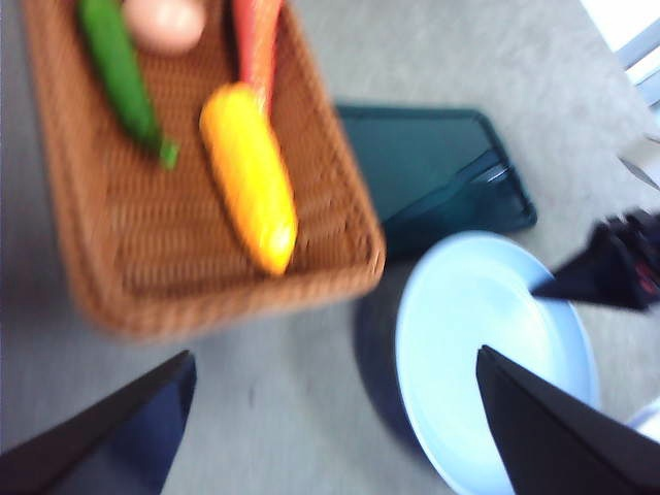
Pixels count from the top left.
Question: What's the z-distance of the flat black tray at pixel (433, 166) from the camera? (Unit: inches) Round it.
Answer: 20 inches.

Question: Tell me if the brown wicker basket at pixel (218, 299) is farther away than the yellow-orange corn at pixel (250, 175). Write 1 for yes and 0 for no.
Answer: 0

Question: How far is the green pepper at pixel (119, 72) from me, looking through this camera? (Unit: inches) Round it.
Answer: 13 inches.

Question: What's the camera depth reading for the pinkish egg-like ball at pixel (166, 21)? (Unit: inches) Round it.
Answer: 14 inches.

